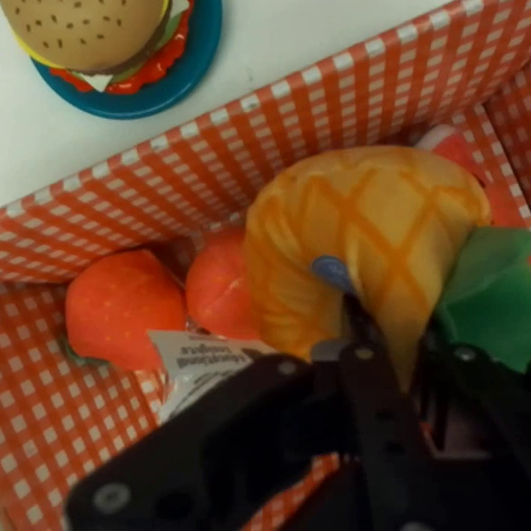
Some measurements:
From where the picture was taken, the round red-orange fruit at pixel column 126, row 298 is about 22.7 centimetres away.
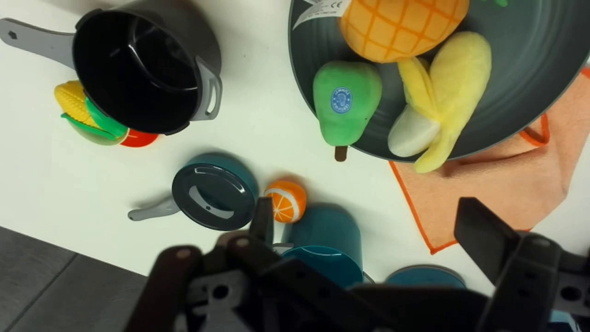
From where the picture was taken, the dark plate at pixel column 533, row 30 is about 29.9 centimetres away.
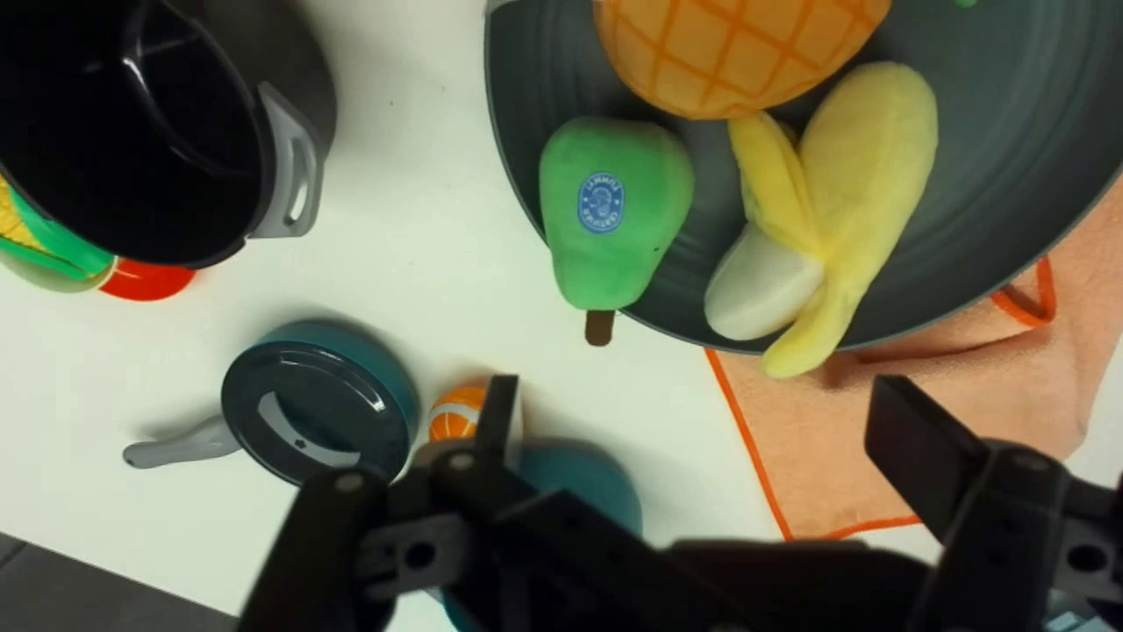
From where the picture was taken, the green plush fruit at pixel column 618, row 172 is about 24.5 centimetres away.
